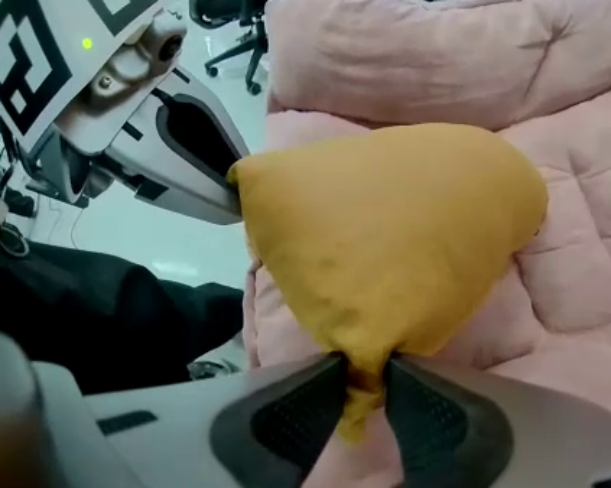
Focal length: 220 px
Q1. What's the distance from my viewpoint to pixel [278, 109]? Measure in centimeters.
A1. 30.3 cm

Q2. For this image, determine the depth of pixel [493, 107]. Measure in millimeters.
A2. 218 mm

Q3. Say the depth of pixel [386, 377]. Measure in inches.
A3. 3.6 in

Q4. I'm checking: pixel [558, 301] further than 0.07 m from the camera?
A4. Yes

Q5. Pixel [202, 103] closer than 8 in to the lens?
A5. Yes

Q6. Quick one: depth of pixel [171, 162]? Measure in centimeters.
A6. 11.3 cm

